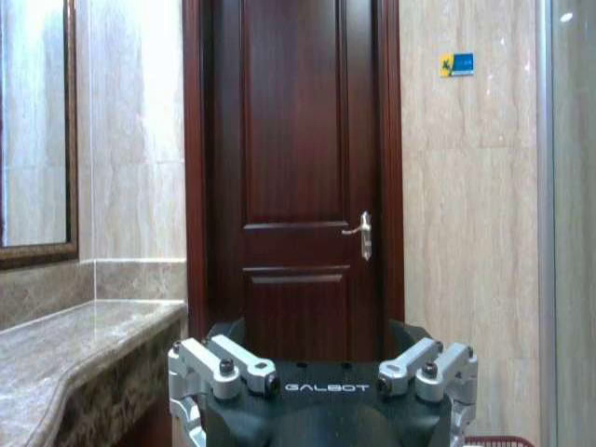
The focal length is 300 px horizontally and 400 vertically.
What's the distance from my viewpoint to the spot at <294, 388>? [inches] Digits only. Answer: 5.3
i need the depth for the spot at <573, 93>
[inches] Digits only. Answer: 45.0
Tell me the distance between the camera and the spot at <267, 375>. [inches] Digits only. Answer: 5.3
